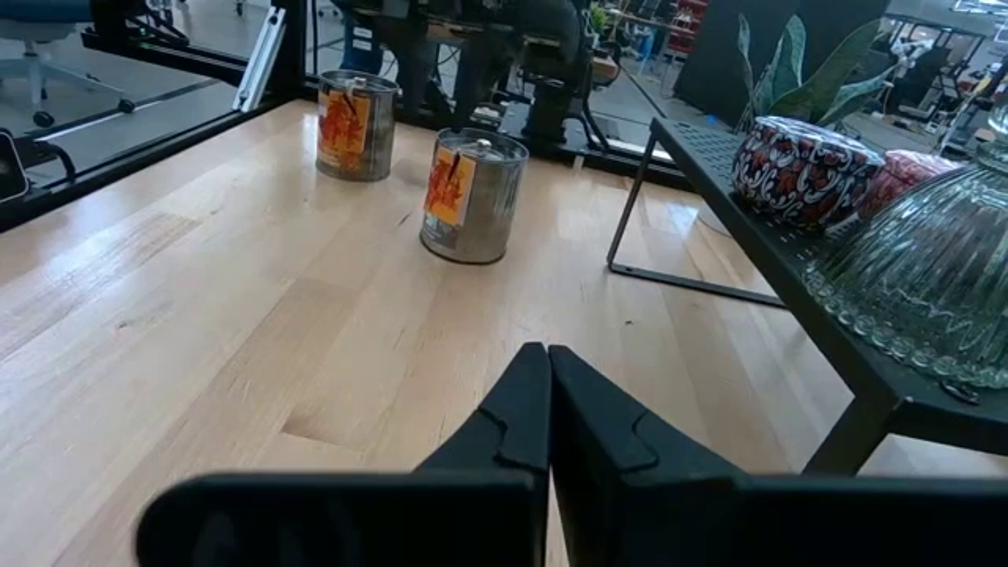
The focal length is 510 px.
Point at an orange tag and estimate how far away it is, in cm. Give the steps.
Location: (452, 170)
Endpoints: (442, 220), (456, 154)
Size in pixels = √((456 − 442)² + (220 − 154)²) = 67 px
Actual size ≈ 5.3 cm
Distance = focal length × actual size ÷ size in pixels = 510 × 5.3 ÷ 67 = 40.3 cm
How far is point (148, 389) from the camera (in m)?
0.250
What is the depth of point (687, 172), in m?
0.322
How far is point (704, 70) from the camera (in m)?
2.763
